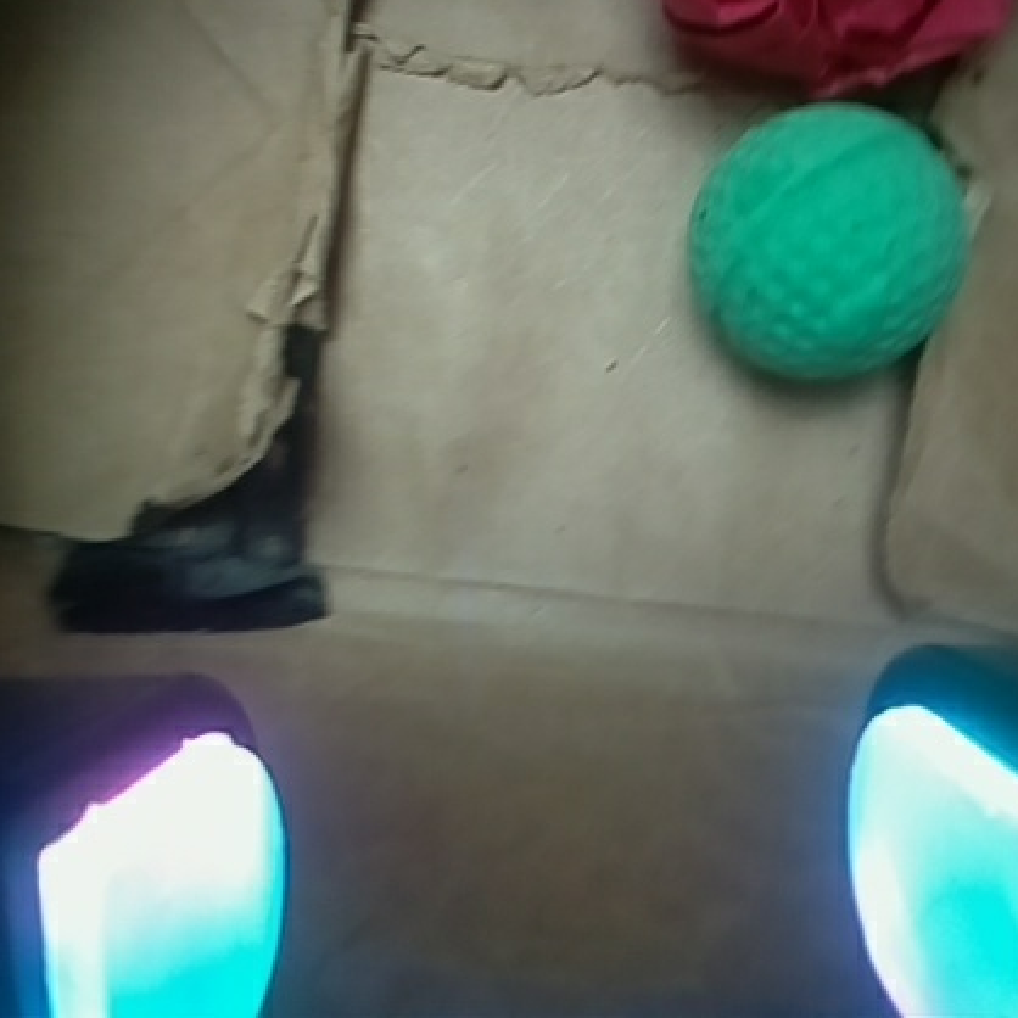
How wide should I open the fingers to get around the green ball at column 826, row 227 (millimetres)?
37 millimetres
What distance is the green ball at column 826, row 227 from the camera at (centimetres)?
10.0 centimetres
